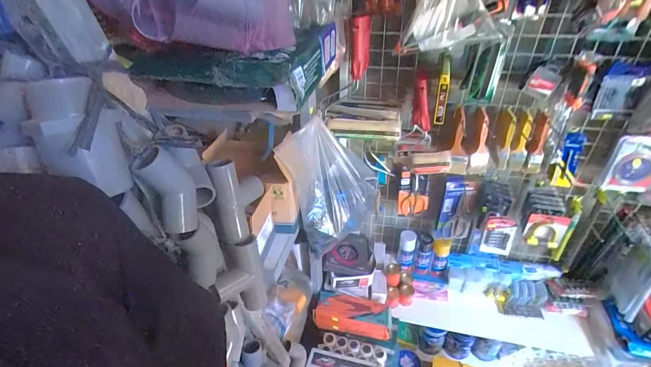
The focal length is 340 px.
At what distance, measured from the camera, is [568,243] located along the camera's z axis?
1275 mm

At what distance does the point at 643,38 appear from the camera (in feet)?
2.91

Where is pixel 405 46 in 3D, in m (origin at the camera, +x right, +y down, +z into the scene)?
(0.209, -0.357, 0.885)

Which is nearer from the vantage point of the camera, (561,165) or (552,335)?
(561,165)

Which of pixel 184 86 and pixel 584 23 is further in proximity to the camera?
pixel 584 23

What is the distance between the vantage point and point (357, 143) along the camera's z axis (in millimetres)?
1354

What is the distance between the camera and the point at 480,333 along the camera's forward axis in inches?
51.42

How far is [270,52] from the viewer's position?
1.633ft

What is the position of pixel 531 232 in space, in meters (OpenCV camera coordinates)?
(0.670, 0.160, 1.099)

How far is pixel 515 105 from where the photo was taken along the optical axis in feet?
3.48

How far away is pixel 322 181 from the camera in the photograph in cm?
96.6

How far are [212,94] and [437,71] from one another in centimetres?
81.0

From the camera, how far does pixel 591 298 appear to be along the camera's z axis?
4.103 ft

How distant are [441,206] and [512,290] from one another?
45.0cm

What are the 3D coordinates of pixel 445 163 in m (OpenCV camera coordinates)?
(0.352, -0.058, 0.994)

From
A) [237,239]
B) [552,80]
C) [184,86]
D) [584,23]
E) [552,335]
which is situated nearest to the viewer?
[237,239]

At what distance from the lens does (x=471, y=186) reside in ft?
3.92

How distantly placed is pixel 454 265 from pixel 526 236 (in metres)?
0.34

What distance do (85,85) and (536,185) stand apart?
1.30 meters

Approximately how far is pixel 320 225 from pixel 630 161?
96.0 centimetres

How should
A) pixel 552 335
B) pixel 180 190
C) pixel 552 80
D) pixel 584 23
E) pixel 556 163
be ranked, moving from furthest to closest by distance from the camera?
pixel 552 335 > pixel 556 163 > pixel 552 80 > pixel 584 23 > pixel 180 190

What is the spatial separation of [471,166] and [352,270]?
1.830 feet
